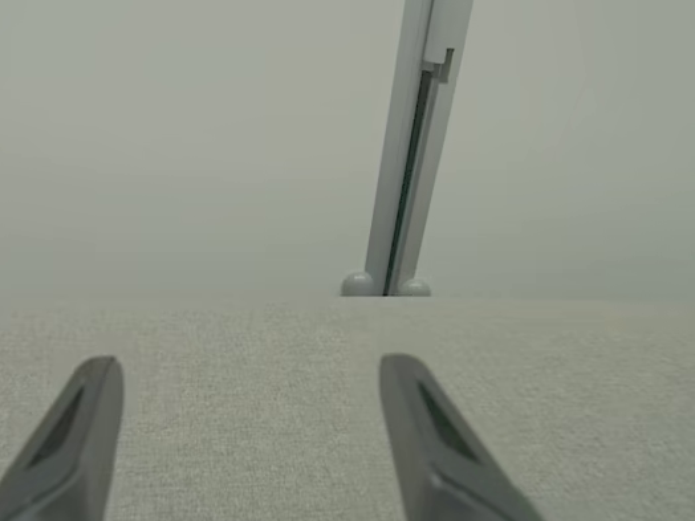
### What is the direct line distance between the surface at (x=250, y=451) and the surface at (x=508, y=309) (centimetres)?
25.0 centimetres

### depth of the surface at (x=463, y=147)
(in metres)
0.767 metres

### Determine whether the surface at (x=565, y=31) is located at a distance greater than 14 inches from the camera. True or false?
true

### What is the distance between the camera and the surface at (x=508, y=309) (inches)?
18.8 inches

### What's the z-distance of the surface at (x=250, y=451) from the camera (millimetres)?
291 millimetres

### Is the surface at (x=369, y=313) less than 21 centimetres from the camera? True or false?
false

